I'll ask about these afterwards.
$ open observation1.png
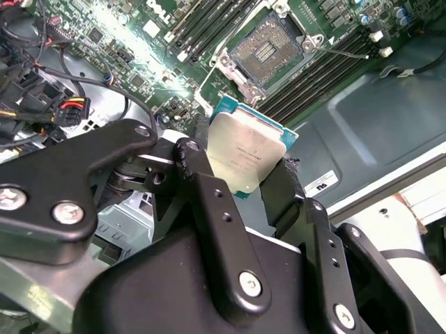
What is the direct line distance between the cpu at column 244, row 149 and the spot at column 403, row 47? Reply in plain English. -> It's about 24.4 cm.
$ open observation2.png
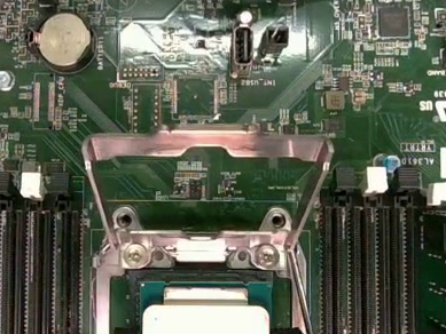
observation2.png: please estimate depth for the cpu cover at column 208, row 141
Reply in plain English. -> That's 17.0 cm.
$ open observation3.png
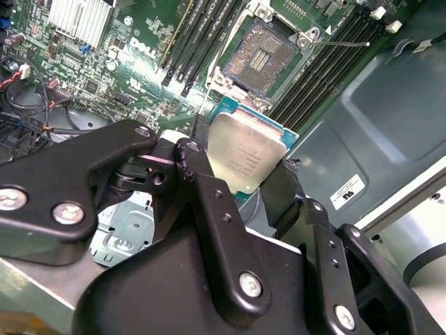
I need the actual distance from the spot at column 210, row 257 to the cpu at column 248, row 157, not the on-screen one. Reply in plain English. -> About 8.7 cm apart.
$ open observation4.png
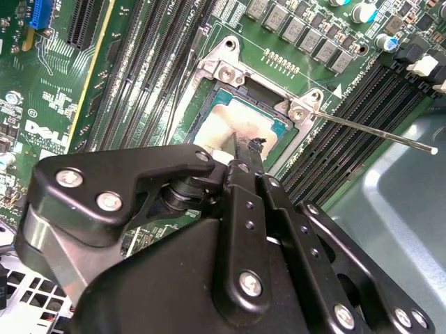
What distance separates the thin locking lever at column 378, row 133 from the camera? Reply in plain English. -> That's 11.5 cm.
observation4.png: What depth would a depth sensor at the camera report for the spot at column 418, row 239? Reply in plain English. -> 13.9 cm.
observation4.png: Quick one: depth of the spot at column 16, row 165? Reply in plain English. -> Estimated at 17.7 cm.
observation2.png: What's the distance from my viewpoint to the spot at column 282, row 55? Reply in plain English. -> It's 17.2 cm away.
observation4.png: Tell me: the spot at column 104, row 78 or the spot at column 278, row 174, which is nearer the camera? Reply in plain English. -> The spot at column 104, row 78, by the look of it.
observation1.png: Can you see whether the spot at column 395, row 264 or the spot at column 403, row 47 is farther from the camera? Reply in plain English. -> The spot at column 395, row 264 is deeper.
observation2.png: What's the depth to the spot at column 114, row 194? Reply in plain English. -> 16.5 cm from the camera.
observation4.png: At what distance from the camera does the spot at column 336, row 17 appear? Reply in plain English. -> Maybe 13.5 cm.
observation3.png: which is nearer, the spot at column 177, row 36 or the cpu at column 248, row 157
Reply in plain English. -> The cpu at column 248, row 157, by the look of it.
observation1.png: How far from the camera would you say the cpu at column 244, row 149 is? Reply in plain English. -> Maybe 14.5 cm.
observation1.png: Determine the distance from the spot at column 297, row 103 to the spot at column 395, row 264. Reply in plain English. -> Around 23.4 cm, point to point.
